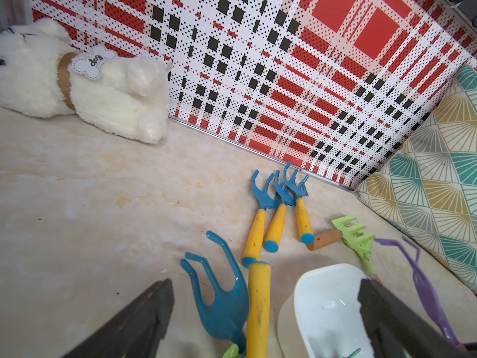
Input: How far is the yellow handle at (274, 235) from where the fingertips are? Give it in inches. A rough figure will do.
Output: Approx. 9 inches
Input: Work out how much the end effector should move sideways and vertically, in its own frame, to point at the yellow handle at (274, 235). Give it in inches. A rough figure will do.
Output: 1 inch to the right, 6 inches down
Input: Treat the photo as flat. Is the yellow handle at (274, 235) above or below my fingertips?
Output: Above
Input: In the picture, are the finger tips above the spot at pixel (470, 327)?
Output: Yes
